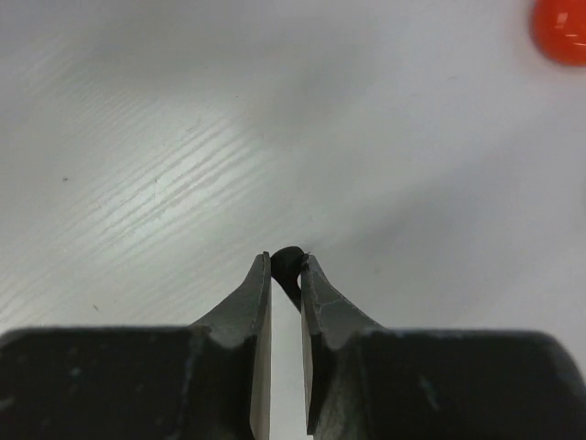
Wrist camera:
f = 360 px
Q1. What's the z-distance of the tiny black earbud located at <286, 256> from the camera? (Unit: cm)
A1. It's 14.4 cm away.

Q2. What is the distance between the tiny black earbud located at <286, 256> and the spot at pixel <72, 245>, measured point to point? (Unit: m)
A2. 0.117 m

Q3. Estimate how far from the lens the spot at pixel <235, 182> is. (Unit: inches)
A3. I'd estimate 7.1 in.

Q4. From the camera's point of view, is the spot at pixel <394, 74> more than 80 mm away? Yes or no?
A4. Yes.

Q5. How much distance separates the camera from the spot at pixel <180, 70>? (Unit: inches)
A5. Roughly 7.0 in from the viewpoint.

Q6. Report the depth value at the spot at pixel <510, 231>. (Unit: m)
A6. Its depth is about 0.182 m.

